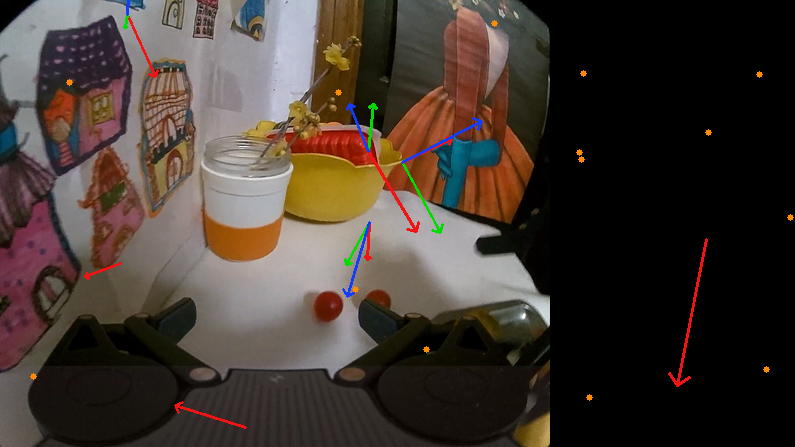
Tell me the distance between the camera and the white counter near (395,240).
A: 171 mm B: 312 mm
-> B
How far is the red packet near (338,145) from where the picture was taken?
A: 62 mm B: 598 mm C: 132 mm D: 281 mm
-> D
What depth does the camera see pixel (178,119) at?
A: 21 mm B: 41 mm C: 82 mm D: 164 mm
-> D
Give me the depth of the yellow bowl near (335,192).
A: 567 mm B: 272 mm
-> B
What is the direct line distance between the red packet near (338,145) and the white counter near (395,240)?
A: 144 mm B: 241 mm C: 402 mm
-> A
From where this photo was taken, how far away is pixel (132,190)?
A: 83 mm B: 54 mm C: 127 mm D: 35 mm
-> C
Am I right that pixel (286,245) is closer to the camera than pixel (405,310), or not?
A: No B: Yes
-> A
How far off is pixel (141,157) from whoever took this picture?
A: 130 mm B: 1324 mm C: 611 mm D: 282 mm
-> A
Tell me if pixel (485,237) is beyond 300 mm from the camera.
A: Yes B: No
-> B
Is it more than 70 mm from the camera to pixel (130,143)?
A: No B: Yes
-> B
